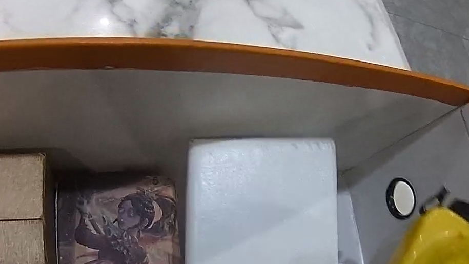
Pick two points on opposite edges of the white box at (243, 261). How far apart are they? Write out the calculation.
Physical span: about 5.4 cm
Edges: (185, 262), (338, 260)
Span in the image = sqrt((338 - 185)^2 + (262 - 260)^2) = 153 px
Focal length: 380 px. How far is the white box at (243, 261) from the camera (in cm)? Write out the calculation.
Distance from the camera = focal length * physical span / span in the image = 380 * 5.4 / 153 = 13.4 cm
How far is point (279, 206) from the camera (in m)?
0.140
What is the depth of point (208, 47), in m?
0.092
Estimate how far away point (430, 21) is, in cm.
113.0
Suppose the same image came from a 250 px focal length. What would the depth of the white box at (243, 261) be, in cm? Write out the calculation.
Distance from the camera = focal length * physical span / span in the image = 250 * 5.4 / 153 = 8.8 cm
